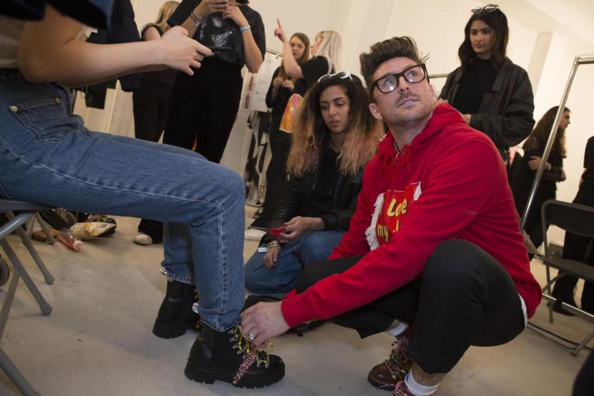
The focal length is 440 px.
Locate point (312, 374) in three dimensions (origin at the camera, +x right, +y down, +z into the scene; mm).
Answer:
(45, 526, 1326)

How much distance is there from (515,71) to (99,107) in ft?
7.22

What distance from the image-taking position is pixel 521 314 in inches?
43.5

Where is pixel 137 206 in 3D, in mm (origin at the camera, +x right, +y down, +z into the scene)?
(-329, 19, 916)

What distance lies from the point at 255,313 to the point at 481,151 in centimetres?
66

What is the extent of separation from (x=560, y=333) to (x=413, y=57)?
2.00 metres

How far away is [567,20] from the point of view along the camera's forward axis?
19.6ft

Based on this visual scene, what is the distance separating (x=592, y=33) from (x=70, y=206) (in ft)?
24.4

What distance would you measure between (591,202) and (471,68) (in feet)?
4.50

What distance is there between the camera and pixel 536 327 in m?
2.35

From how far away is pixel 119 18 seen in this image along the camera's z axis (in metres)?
1.06

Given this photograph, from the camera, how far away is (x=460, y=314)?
0.97 m

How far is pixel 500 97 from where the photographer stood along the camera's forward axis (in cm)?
223

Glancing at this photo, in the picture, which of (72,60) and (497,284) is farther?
(497,284)

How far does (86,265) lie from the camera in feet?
6.07

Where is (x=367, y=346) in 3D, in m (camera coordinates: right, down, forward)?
(0.26, 0.55, 1.63)

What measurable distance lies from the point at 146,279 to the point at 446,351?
4.19 feet

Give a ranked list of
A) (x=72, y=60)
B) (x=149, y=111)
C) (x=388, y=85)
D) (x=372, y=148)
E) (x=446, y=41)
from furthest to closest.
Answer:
(x=446, y=41)
(x=149, y=111)
(x=372, y=148)
(x=388, y=85)
(x=72, y=60)

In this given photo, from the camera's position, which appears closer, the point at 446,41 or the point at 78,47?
the point at 78,47

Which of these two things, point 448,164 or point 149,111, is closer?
point 448,164

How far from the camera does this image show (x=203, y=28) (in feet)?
7.07

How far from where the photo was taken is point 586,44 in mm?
6320

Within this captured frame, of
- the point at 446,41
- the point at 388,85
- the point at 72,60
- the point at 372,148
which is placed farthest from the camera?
the point at 446,41
